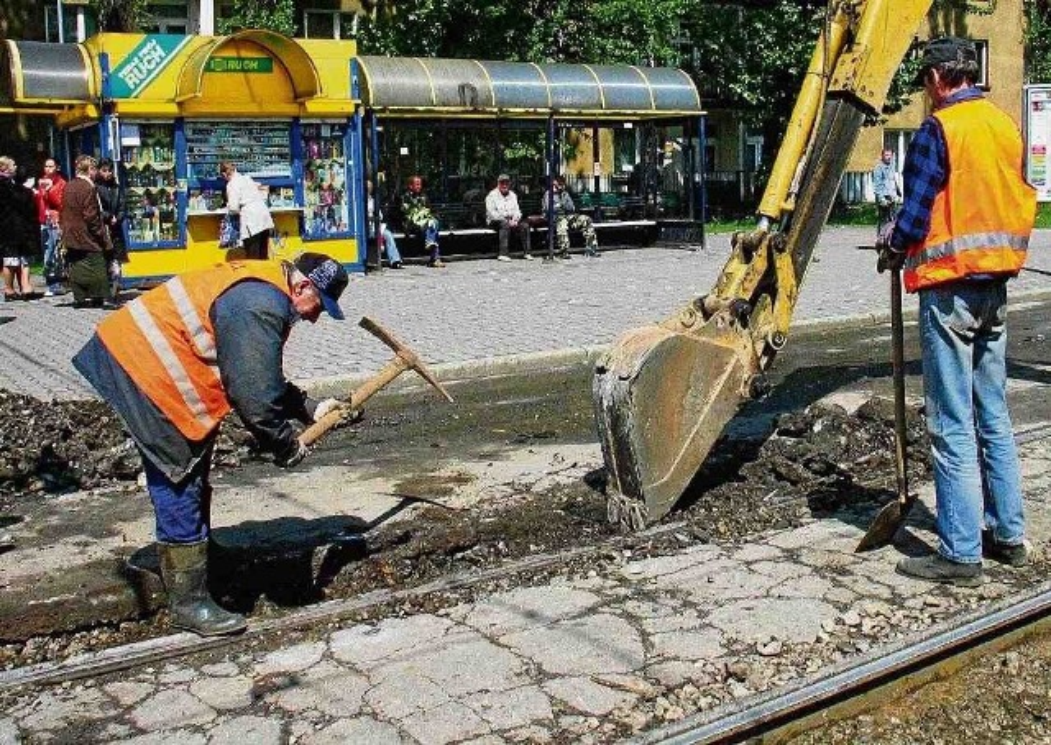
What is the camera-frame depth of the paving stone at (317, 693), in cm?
454.3
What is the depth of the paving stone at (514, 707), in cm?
438.3
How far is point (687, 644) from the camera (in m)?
4.898
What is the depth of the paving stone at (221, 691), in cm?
458.6
